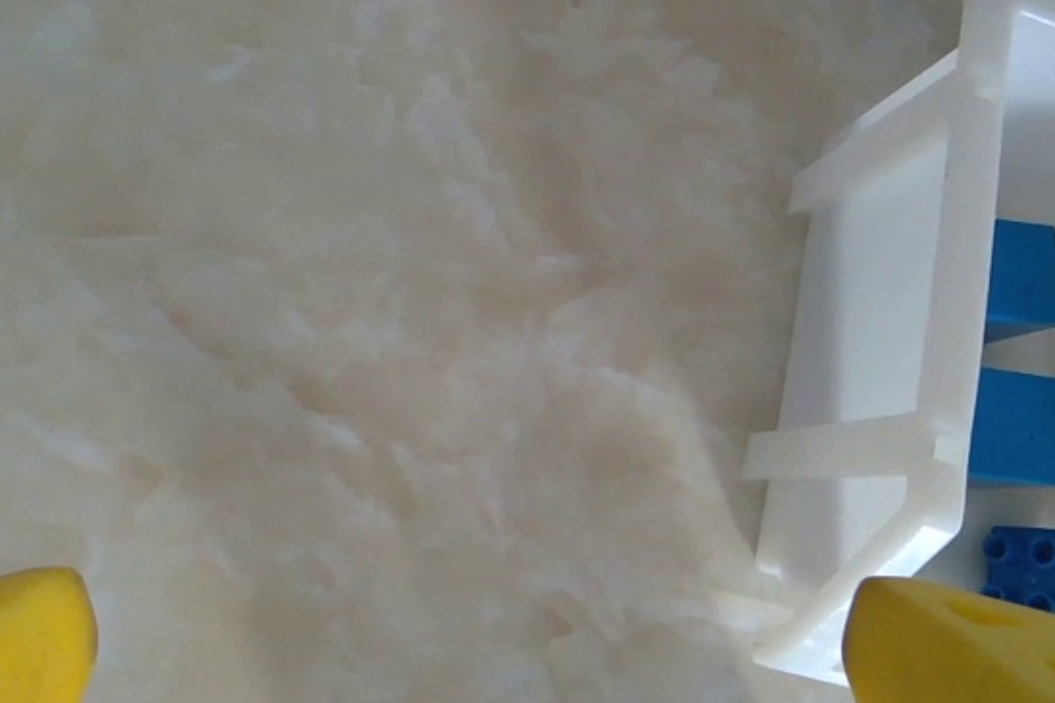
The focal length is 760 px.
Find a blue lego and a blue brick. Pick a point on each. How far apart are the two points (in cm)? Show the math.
Blue lego: at (1025, 272), depth ≈ 22.6 cm
Blue brick: at (1025, 445), depth ≈ 21.4 cm
Gap across the image ≈ 5.1 cm
Depth gap = 22.6 − 21.4 = 1.2 cm
Straight-line distance = √(gap across the image² + depth gap²) = √(5.1² + 1.2²) = 5.2 cm
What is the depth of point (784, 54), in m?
0.27
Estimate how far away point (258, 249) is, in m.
0.22
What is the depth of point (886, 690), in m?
0.09
